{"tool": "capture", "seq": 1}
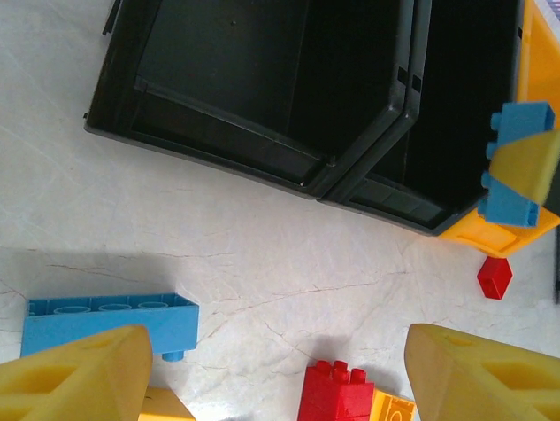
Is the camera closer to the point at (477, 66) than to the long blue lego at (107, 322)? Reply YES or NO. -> NO
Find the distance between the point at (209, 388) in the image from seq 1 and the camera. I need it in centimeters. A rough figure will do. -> 19 cm
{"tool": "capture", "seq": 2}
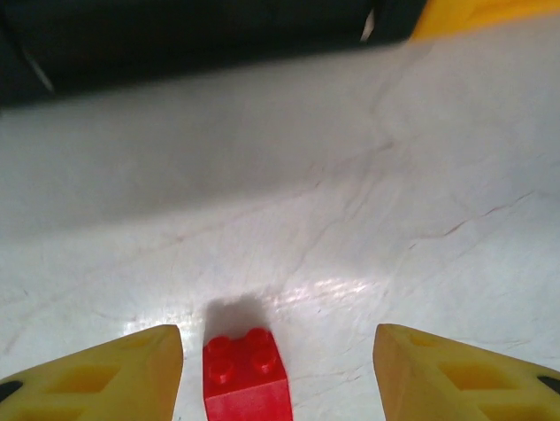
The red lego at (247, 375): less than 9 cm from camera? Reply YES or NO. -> NO
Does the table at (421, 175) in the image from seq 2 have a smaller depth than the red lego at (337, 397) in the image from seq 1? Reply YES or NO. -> YES
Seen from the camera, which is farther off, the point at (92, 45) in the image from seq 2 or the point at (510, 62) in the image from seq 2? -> the point at (510, 62) in the image from seq 2
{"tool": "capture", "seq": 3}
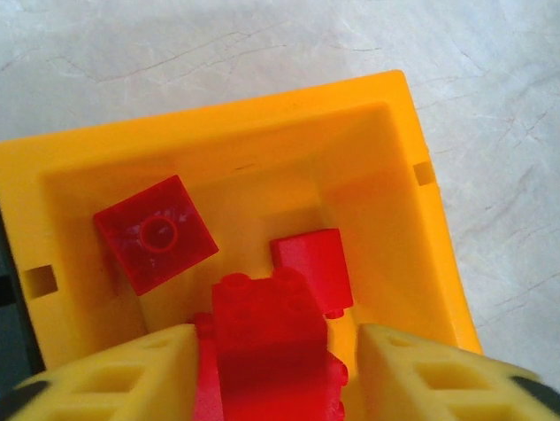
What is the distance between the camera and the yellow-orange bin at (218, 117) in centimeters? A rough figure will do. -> 10 cm
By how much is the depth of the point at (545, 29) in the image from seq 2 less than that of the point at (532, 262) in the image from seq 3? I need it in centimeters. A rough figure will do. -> 6 cm
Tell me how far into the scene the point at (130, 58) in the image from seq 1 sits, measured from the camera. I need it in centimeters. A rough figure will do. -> 11 cm
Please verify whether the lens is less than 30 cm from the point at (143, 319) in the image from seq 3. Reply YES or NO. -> YES
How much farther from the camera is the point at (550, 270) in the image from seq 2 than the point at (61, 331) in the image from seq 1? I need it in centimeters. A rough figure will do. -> 6 cm
